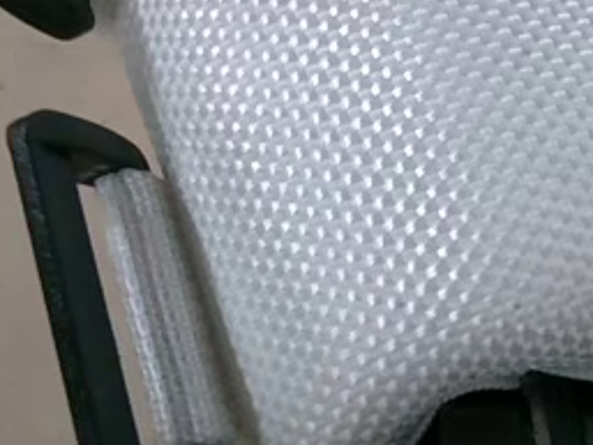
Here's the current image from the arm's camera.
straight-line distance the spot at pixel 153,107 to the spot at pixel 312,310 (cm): 3.0
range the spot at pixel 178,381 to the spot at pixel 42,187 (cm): 1.9
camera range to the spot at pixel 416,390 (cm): 7.0
